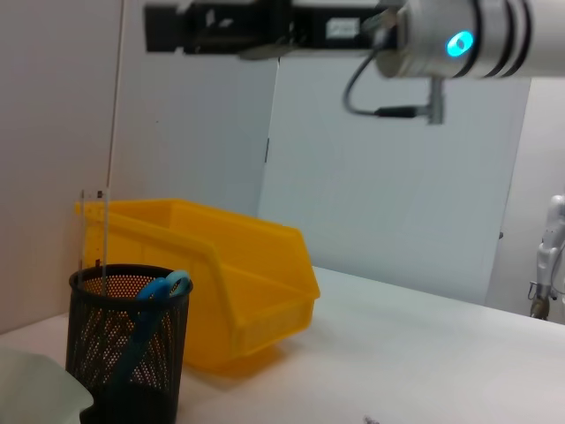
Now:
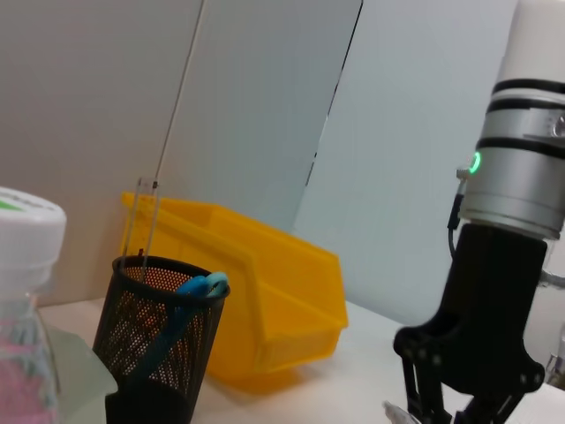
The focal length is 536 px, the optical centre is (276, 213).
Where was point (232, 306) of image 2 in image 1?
[201, 295]
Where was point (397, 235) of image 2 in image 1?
[360, 196]
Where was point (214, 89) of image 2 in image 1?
[151, 82]
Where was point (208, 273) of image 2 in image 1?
[169, 272]
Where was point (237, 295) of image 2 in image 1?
[204, 285]
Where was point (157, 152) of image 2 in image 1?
[103, 156]
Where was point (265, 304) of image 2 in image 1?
[237, 288]
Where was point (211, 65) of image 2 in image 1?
[143, 59]
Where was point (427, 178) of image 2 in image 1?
[380, 136]
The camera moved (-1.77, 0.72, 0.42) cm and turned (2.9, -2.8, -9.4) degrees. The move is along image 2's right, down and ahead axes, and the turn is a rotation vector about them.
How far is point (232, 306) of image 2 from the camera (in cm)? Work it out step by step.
In image 1: (201, 295)
Lens distortion: small
Corrected for the turn = (201, 295) rotated by (-2.9, 2.8, 9.4) degrees = (212, 311)
Shift in x = 212 - 232 = -20 px
Pixels from centre = 212 - 276 = -64 px
Depth = (focal length · move right - pixels from centre · move ahead) / shift = (536 · (-1.77) - (-64) · 0.42) / (-20) = (-948.72 - (-26.88)) / (-20) = -921.84 / (-20) = 46.1 cm
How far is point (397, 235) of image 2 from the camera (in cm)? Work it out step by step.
In image 1: (360, 196)
Lens distortion: small
Corrected for the turn = (360, 196) rotated by (-2.9, 2.8, 9.4) degrees = (386, 239)
Shift in x = 386 - 397 = -11 px
Pixels from centre = 386 - 276 = 110 px
Depth = (focal length · move right - pixels from centre · move ahead) / shift = (536 · (-1.77) - 110 · 0.42) / (-11) = (-948.72 - 46.2) / (-11) = -994.92 / (-11) = 90.4 cm
